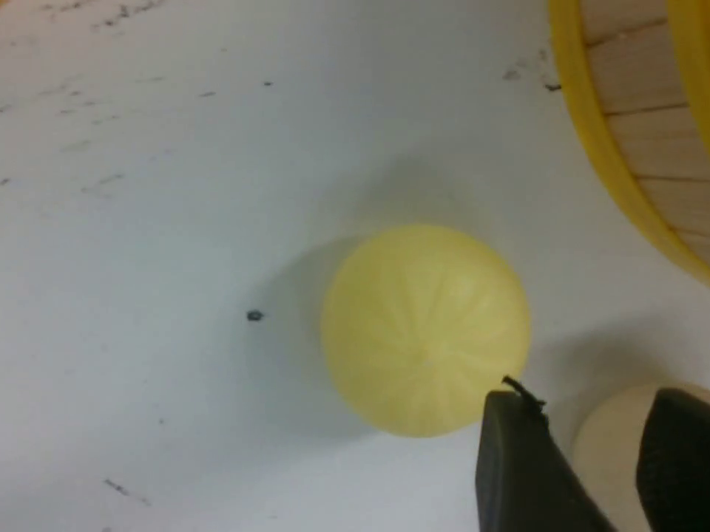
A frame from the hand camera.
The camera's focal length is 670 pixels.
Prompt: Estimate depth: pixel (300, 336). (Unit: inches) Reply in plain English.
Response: The depth of pixel (300, 336) is 7.5 inches.

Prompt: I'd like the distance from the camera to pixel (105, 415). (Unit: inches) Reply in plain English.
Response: Measured from the camera, pixel (105, 415) is 7.3 inches away.

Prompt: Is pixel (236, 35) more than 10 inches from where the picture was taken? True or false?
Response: False

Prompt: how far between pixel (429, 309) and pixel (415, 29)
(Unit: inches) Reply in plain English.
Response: From pixel (429, 309) to pixel (415, 29) it is 3.1 inches.

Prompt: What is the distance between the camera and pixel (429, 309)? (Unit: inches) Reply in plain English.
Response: In this image, the depth of pixel (429, 309) is roughly 6.2 inches.

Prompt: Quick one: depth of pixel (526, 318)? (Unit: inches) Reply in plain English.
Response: In this image, the depth of pixel (526, 318) is roughly 6.7 inches.

